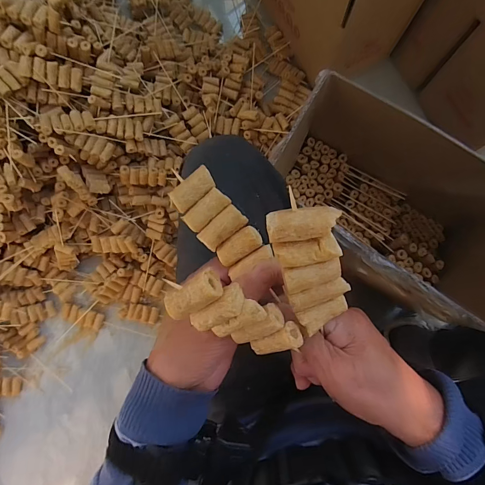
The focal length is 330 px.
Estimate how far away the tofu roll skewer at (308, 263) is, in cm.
20.5
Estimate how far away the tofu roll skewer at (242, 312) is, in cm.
21.4
